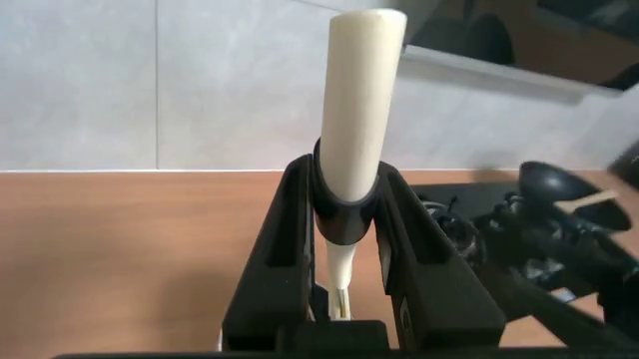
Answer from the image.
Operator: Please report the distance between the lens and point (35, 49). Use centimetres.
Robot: 51.9cm.
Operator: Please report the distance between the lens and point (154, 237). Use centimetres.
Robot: 59.0cm.
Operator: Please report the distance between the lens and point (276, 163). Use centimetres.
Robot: 85.3cm.
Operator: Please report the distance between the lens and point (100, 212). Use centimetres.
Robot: 58.9cm.
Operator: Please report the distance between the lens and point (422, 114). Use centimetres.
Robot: 87.4cm.
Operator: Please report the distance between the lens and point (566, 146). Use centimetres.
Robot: 114.4cm.
